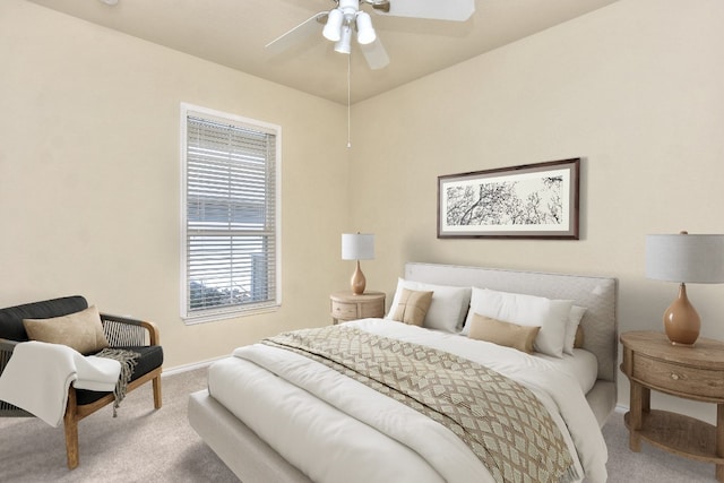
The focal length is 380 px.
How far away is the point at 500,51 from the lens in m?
3.46

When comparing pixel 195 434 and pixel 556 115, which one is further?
pixel 556 115

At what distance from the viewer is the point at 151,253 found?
350 centimetres

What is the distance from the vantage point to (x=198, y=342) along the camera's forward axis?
3.81 meters

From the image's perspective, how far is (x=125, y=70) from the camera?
10.9 ft

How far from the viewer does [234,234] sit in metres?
4.08

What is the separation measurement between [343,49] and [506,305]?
6.97ft

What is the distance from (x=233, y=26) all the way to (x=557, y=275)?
3339 mm

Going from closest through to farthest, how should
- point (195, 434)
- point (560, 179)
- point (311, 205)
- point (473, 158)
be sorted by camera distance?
point (195, 434)
point (560, 179)
point (473, 158)
point (311, 205)

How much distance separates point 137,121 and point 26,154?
0.86 metres

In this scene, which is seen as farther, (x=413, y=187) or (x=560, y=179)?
(x=413, y=187)

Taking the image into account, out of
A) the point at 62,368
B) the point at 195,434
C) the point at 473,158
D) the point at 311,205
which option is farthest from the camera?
the point at 311,205

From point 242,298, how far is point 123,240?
4.33 feet

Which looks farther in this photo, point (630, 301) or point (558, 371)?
point (630, 301)

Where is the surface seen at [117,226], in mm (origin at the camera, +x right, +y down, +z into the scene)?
(-2161, -130, 3312)

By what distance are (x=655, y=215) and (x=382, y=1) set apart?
2348 millimetres

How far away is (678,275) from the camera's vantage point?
7.06 ft

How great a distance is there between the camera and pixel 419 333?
9.16 feet

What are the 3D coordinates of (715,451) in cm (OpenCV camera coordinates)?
(196, 117, 208)

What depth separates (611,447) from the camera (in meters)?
2.41

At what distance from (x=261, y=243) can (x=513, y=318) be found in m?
2.83

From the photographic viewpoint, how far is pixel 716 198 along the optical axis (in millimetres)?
2436

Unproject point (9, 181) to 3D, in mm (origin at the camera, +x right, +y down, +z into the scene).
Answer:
(-2640, -449, 2812)
